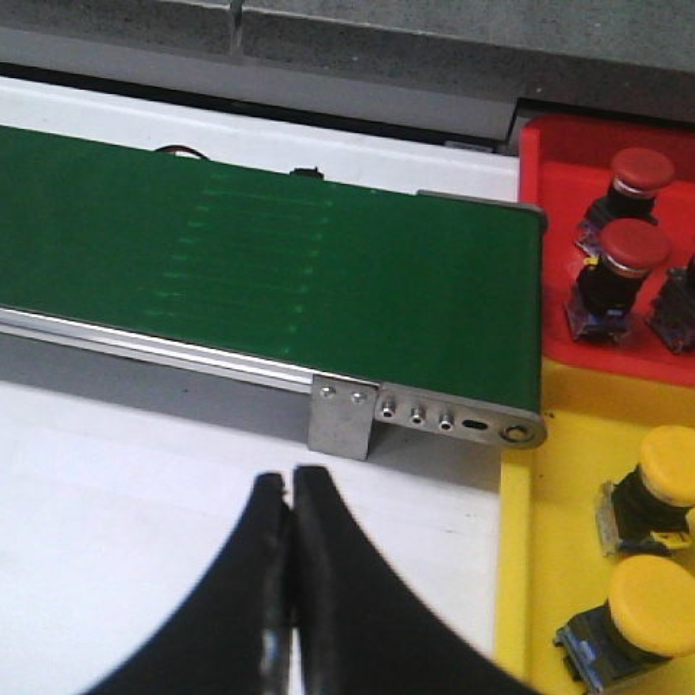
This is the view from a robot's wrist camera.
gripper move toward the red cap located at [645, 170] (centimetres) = right 21.7, up 0.8, forward 35.4
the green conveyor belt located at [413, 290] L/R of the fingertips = right
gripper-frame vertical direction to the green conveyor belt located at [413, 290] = down
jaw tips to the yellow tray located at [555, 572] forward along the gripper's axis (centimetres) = 19.5
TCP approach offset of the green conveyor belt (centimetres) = 27.3
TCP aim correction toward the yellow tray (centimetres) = right 13.0, down 16.7
